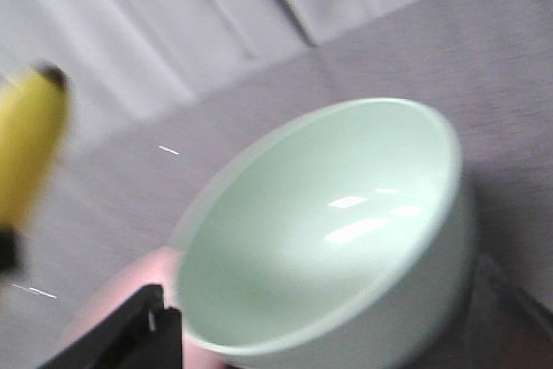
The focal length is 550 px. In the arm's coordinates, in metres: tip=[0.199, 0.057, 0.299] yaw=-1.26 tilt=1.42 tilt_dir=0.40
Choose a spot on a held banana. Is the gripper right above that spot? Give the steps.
Held banana: pixel (5, 163)
Where the gripper would land: below the picture
Gap right in the picture ≈ -0.145 m
Gap up in the picture ≈ 0.138 m
Picture right, in the arm's axes = (cos(yaw), sin(yaw)) = (cos(-1.26), sin(-1.26)) = (0.306, -0.952)
Picture up, in the arm's axes = (-sin(yaw), cos(yaw)) = (0.952, 0.306)
Move = gap right · picture right + gap up · picture up = -0.145 · (0.306, -0.952) + 0.138 · (0.952, 0.306) = (0.087, 0.180) m
Target = tip + move = (0.199, 0.057) + (0.087, 0.180) = (0.286, 0.237) m
Length of the move = √(0.087² + 0.180²) = 0.200 m
Lined up (within 0.02 m)? 0.200 ≥ 0.02, so no
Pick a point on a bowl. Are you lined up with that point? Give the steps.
Bowl: pixel (325, 236)
Where the gripper would land: below the picture
Gap right in the picture ≈ -0.088 m
Gap up in the picture ≈ 0.253 m
Picture right, in the arm's axes = (cos(yaw), sin(yaw)) = (cos(-1.26), sin(-1.26)) = (0.306, -0.952)
Picture up, in the arm's axes = (-sin(yaw), cos(yaw)) = (0.952, 0.306)
Move = gap right · picture right + gap up · picture up = -0.088 · (0.306, -0.952) + 0.253 · (0.952, 0.306) = (0.214, 0.161) m
Target = tip + move = (0.199, 0.057) + (0.214, 0.161) = (0.413, 0.218) m
Length of the move = √(0.214² + 0.161²) = 0.268 m
Lined up (within 0.02 m)? 0.268 ≥ 0.02, so no
